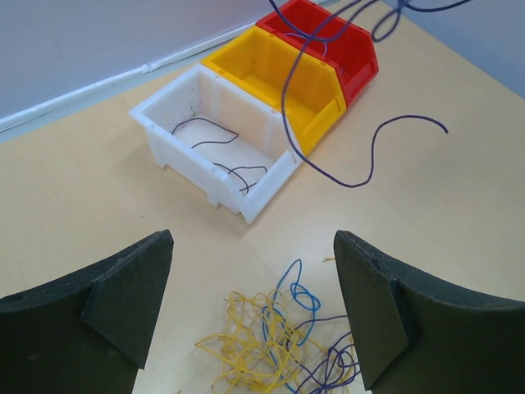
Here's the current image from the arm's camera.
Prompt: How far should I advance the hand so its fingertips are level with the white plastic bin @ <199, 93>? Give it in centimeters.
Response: 31.6

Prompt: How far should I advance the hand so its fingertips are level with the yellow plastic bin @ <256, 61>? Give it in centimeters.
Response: 41.1

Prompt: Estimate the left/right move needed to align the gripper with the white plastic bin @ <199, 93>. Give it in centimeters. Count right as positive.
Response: -8.4

